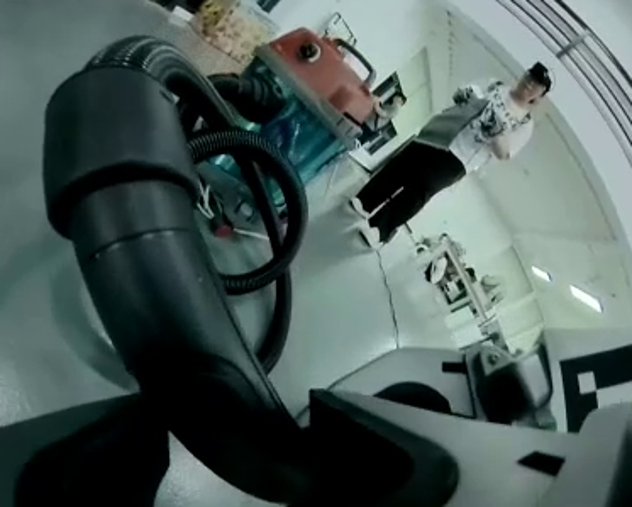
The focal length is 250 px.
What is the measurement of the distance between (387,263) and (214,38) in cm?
235.6

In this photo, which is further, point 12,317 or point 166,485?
point 166,485

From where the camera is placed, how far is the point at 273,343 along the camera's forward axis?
479mm

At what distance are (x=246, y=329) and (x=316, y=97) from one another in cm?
46.3

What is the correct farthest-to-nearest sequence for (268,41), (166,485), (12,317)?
(268,41) → (166,485) → (12,317)

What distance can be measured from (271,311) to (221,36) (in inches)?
97.16

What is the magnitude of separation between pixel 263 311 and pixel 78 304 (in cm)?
37.2

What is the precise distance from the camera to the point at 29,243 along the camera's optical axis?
0.677 feet

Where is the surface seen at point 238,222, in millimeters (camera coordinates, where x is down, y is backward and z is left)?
(-72, -560, 174)

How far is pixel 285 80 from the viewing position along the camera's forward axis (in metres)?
0.415

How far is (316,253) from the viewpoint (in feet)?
3.115

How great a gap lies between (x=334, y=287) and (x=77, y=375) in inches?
31.86

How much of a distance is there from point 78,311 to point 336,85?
0.578 metres

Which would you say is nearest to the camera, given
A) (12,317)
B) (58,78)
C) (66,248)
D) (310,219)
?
(12,317)

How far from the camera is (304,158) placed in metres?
0.539

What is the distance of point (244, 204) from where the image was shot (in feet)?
1.728

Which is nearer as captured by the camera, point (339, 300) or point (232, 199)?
point (232, 199)

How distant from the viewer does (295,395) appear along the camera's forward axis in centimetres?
49.5

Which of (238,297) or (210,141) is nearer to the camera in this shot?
(210,141)

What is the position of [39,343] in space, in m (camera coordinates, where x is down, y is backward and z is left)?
(0.106, -0.174, 0.312)

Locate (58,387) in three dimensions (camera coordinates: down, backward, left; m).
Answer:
(0.156, -0.171, 0.281)

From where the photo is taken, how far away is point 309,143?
510mm

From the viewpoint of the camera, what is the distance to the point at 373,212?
1958mm
